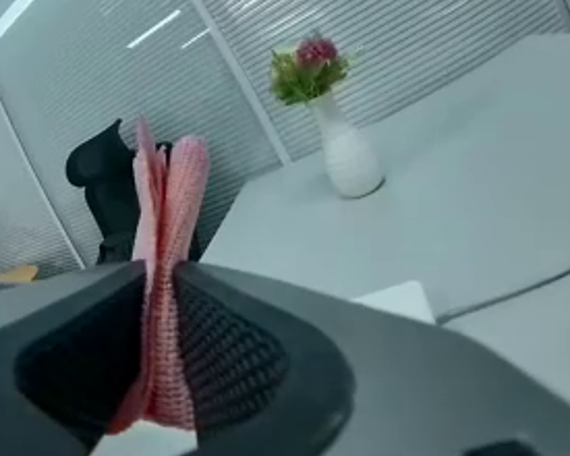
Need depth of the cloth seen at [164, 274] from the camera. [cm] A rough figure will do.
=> About 11 cm.
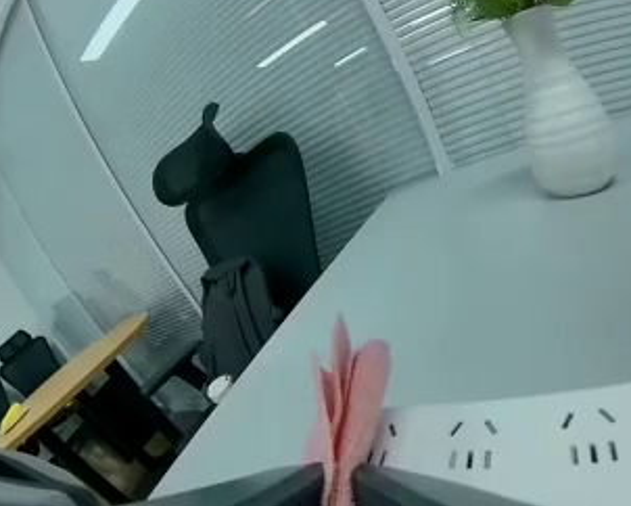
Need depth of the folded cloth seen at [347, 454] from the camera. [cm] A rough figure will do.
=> About 9 cm.
